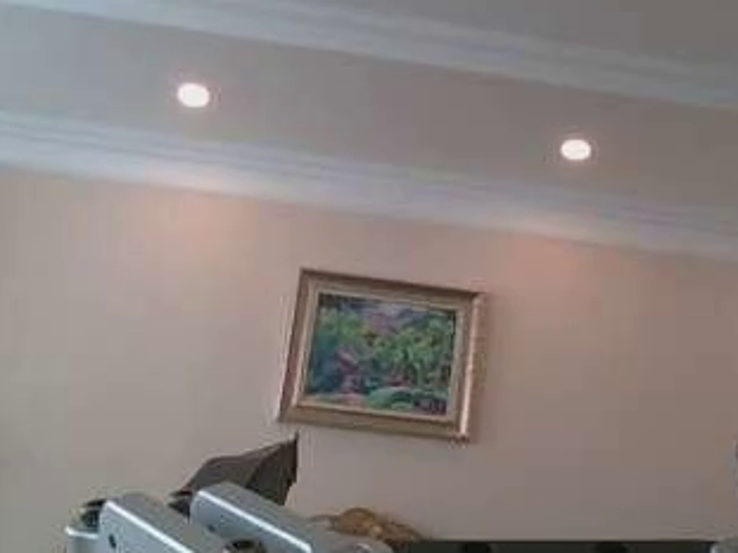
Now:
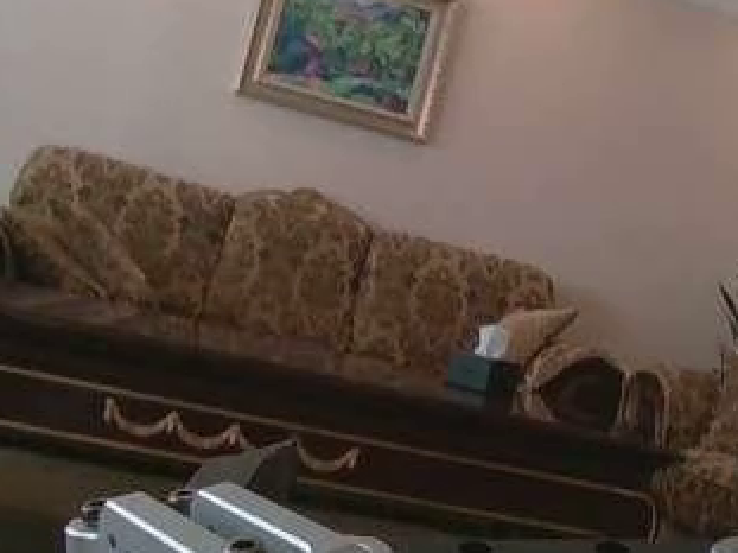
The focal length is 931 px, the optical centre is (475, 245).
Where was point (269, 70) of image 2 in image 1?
[307, 392]
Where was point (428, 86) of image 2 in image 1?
[464, 383]
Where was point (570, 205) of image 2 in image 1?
[627, 481]
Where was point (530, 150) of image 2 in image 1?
[576, 431]
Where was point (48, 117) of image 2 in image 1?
[95, 474]
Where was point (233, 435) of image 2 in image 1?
out of view
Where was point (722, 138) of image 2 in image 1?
out of view
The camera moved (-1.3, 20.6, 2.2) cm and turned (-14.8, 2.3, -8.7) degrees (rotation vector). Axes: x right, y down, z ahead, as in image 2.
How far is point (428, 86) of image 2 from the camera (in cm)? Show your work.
In image 1: (464, 383)
Lens distortion: small
With the camera's turn undone = (464, 383) rotated by (14.8, -2.3, 8.7) degrees = (424, 136)
Parallax in y = 136 - 86 = 50 px
Pixels from centre = 136 - 245 = -109 px
Depth = (focal length * move down - pixels from centre * move ahead) / parallax = (931 * 20.6 - (-109) * 2.2) / 50 = (19178.6 - (-239.8)) / 50 = 19418.4 / 50 = 388.4 cm
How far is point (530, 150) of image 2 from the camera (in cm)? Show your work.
In image 1: (576, 431)
Lens distortion: small
With the camera's turn undone = (576, 431) rotated by (14.8, -2.3, 8.7) degrees = (526, 199)
Parallax in y = 199 - 150 = 49 px
Pixels from centre = 199 - 245 = -46 px
Depth = (focal length * move down - pixels from centre * move ahead) / parallax = (931 * 20.6 - (-46) * 2.2) / 49 = (19178.6 - (-101.2)) / 49 = 19279.8 / 49 = 393.5 cm
